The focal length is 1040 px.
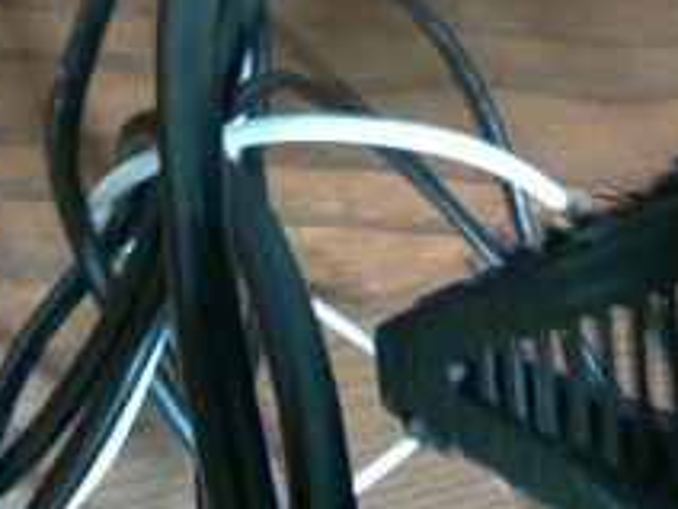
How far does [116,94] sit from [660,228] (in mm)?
139

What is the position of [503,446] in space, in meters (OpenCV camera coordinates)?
(0.023, 0.027, 0.149)

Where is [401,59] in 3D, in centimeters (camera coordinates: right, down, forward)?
(1.6, -5.0, 26.5)

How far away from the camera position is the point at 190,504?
23.5 centimetres

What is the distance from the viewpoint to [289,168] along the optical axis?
24.9cm

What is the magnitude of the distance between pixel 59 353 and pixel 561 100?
15.5 centimetres

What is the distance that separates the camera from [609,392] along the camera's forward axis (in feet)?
0.46

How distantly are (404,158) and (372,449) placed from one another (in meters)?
0.07

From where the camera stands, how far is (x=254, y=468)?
0.08 m

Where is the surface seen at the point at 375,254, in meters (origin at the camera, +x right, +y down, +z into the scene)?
(0.009, 0.000, 0.260)

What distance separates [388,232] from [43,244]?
0.09 metres

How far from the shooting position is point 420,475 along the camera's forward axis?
266mm

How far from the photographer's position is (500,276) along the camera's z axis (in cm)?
14.7

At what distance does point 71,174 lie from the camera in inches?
8.31

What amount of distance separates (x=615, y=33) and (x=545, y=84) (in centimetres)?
3.2

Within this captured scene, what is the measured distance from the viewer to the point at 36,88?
0.22 meters

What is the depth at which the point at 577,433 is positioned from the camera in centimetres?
14.1
